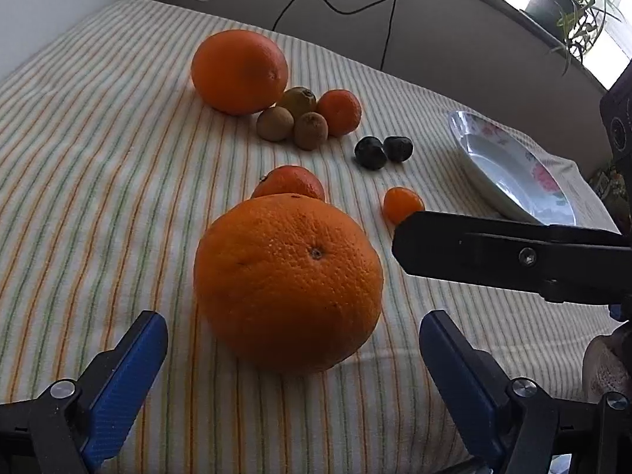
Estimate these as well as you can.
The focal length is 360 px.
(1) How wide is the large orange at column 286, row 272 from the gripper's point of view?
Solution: 7 cm.
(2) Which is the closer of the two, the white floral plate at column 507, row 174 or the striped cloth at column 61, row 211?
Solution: The striped cloth.
